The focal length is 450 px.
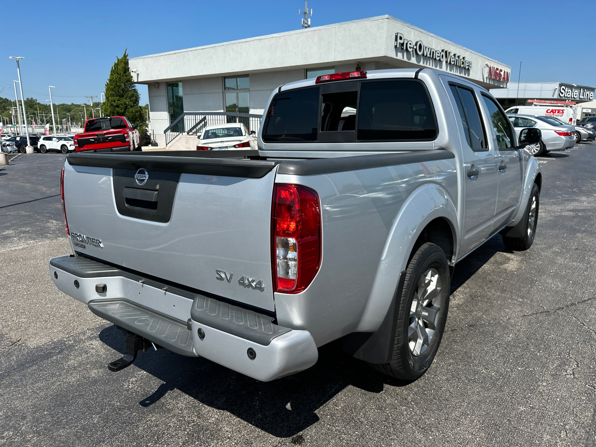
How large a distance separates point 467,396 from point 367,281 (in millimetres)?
1178

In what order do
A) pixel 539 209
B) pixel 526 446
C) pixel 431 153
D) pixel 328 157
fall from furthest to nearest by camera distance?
pixel 539 209
pixel 328 157
pixel 431 153
pixel 526 446

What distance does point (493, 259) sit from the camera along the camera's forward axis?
228 inches

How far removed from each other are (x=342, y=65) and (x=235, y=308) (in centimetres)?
2102

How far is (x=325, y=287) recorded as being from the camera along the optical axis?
83.1 inches

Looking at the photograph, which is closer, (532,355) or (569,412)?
(569,412)

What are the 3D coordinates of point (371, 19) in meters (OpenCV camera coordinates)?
(3.15, -8.67, 18.95)

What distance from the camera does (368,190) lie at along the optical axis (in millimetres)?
2287

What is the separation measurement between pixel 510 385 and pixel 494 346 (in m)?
0.57

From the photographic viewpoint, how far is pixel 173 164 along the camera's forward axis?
236 cm

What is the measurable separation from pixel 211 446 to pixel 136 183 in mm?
1540

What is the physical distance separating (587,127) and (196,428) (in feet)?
150

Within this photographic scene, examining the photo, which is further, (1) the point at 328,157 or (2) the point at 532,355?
(1) the point at 328,157

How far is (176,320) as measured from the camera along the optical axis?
8.32 feet

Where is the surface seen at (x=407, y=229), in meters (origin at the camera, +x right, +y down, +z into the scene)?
(0.63, 0.04, 2.58)

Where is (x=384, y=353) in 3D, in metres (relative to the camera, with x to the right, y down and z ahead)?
(0.51, 0.76, 2.59)

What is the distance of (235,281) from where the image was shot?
2195 millimetres

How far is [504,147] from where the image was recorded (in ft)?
15.0

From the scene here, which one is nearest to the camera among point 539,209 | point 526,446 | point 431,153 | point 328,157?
point 526,446

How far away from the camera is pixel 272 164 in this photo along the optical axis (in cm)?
202

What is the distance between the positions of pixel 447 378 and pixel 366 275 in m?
1.26

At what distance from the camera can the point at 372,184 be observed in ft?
7.63

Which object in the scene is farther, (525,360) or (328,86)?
(328,86)
